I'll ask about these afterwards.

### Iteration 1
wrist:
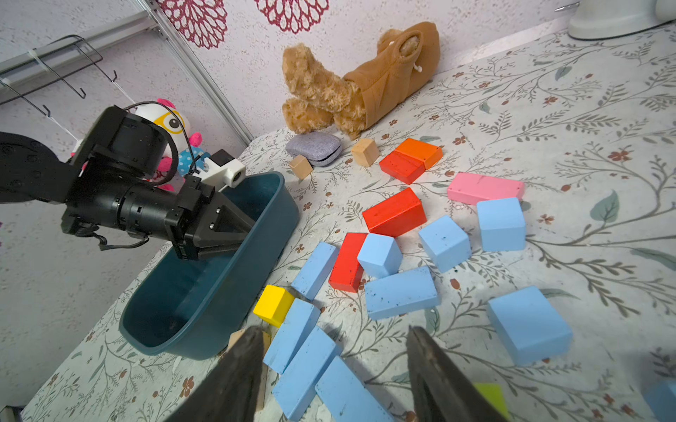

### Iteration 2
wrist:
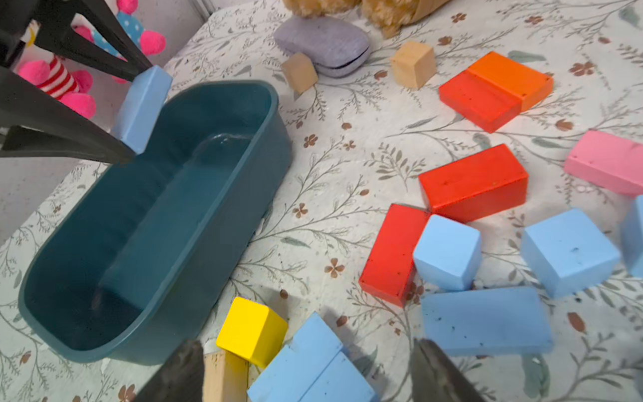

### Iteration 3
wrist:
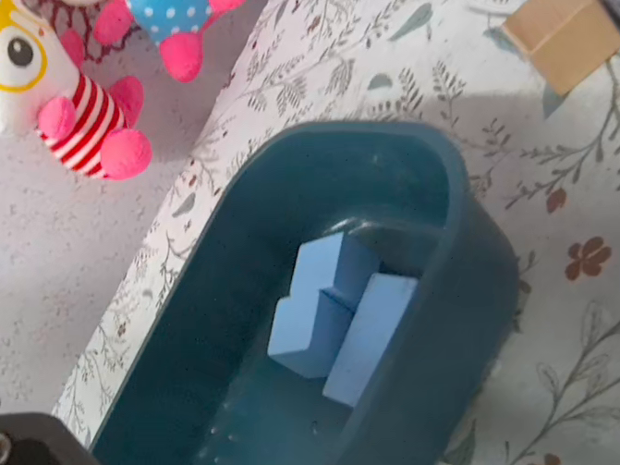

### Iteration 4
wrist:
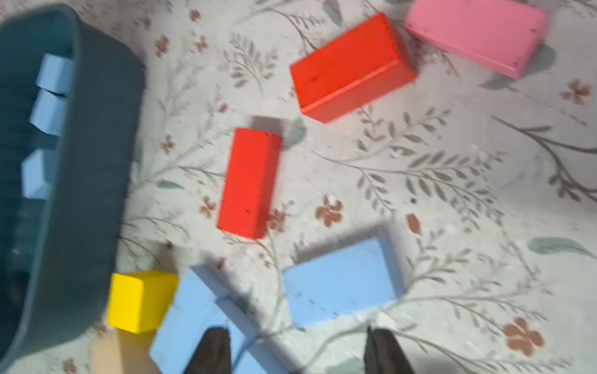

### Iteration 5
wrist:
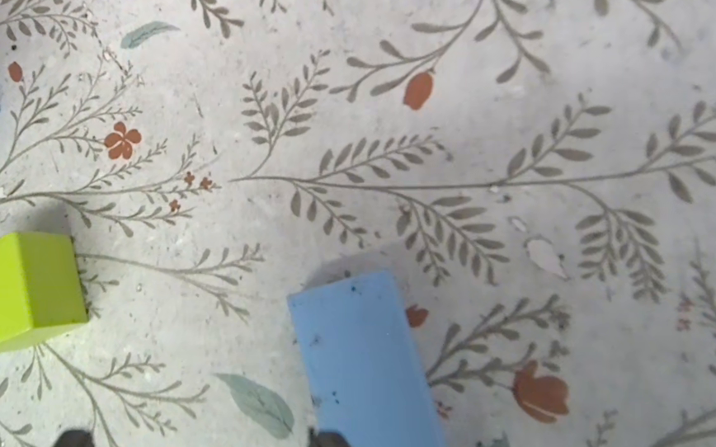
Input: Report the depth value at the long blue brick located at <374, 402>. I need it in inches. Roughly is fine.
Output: 6 in
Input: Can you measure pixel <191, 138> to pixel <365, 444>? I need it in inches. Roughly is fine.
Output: 4 in
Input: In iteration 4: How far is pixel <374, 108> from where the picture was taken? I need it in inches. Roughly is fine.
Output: 9 in
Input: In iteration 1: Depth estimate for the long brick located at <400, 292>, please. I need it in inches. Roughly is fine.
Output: 8 in
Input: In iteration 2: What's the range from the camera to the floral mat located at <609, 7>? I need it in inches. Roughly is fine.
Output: 12 in
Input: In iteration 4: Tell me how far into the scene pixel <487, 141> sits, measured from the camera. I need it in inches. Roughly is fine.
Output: 8 in
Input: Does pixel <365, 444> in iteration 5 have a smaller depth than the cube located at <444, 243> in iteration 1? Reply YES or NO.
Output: YES
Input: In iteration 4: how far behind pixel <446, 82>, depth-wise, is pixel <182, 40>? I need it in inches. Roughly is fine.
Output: 4 in
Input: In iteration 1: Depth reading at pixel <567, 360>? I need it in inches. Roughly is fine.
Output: 6 in
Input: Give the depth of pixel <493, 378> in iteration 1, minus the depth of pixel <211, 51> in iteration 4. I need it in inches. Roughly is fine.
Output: -6 in
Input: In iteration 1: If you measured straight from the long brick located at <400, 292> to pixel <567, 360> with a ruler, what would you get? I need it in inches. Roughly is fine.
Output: 4 in
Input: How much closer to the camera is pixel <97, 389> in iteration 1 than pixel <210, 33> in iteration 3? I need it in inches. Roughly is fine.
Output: 11 in
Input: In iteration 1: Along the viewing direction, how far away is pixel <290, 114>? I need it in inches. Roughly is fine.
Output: 18 in
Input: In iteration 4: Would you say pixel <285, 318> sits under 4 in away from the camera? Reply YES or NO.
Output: NO
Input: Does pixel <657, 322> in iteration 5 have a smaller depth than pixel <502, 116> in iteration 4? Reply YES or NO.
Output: YES
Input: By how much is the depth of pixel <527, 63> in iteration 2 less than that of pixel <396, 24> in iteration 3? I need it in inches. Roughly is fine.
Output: 6 in
